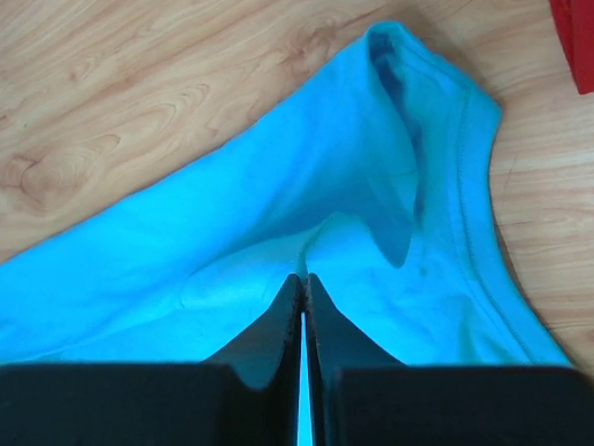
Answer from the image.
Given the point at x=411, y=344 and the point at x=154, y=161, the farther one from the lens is the point at x=154, y=161.
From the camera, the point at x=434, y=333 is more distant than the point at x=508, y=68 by 3 in.
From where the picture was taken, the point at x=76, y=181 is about 14 in away.
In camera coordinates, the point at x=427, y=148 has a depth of 9 in.
